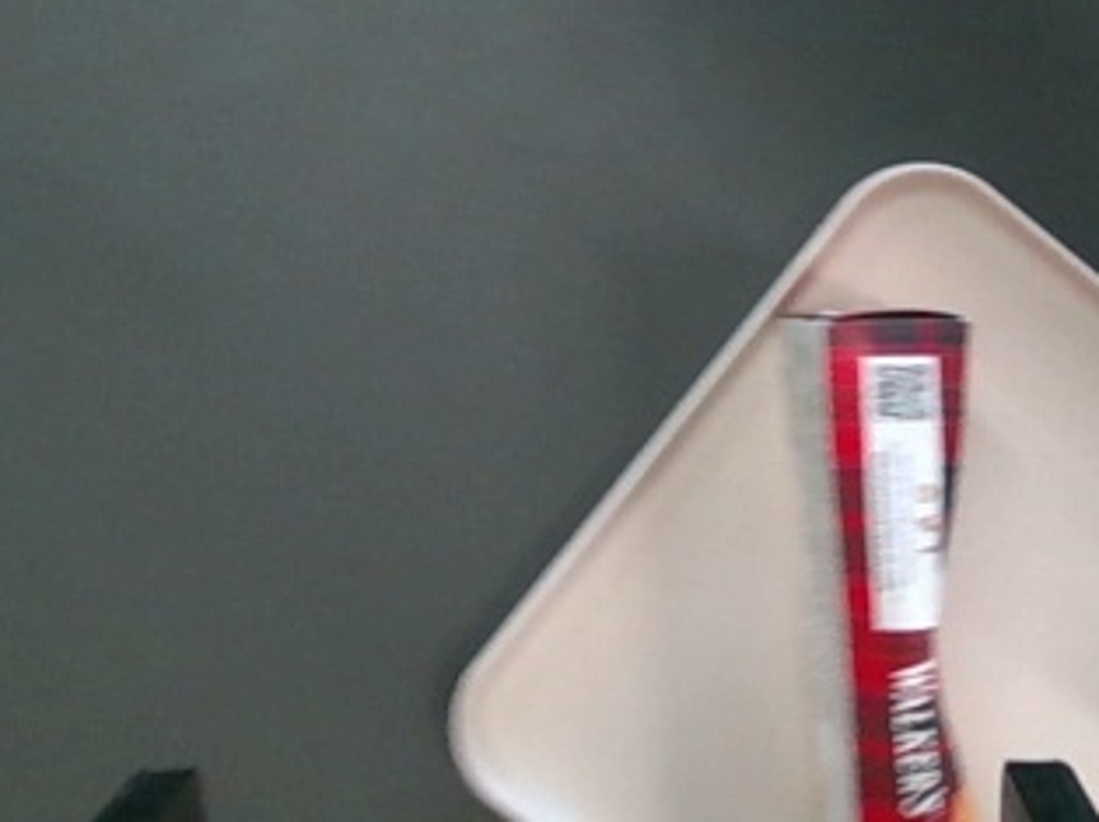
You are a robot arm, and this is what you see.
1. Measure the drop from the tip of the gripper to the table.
I'd estimate 0.299 m.
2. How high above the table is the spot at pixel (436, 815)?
Its height is 0.000 m.
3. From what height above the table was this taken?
It's 0.462 m up.
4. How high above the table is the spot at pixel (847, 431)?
It's 0.103 m up.
